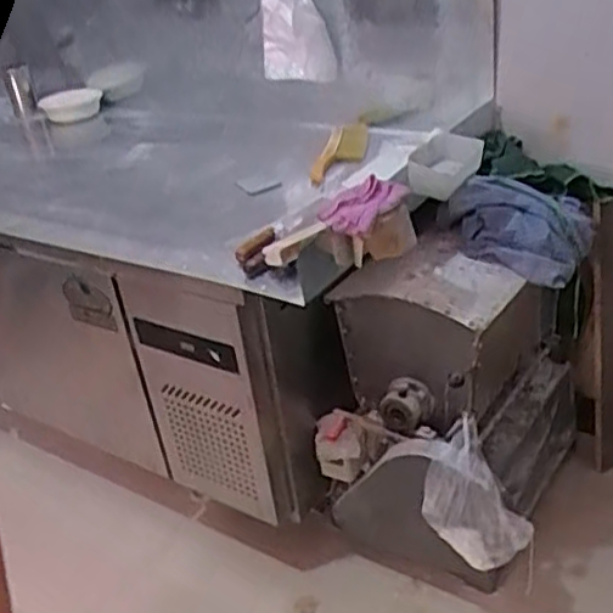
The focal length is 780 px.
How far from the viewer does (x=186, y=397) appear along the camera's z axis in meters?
1.67

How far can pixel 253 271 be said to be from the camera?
1378 mm

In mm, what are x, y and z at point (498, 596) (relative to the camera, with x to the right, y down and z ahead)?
(428, 649, 1722)

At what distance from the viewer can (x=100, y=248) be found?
1.63 metres

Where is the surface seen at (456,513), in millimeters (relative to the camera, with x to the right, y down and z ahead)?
(299, 413, 1539)

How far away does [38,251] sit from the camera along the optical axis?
1740mm

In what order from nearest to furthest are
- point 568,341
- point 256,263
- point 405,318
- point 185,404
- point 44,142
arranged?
point 256,263 < point 405,318 < point 185,404 < point 568,341 < point 44,142

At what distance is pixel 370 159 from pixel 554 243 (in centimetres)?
46.9

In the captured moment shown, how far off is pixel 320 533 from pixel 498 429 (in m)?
0.53

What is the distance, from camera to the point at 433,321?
1.48 metres

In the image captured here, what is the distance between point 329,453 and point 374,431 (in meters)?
0.11

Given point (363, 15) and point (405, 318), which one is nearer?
point (405, 318)

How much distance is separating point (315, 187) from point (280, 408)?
477mm

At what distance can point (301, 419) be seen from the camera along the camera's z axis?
1.69 metres

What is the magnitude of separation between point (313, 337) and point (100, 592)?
2.816 ft

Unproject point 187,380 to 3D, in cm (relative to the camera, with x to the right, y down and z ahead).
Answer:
(-25.1, 15.6, 164.1)

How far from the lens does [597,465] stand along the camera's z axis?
2194mm

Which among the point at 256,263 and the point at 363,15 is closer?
the point at 256,263

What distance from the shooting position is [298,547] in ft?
6.55

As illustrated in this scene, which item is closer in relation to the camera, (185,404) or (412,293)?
(412,293)

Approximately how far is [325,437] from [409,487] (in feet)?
0.67

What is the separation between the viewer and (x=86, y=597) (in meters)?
1.87

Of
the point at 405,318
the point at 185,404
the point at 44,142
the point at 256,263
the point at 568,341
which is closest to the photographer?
the point at 256,263
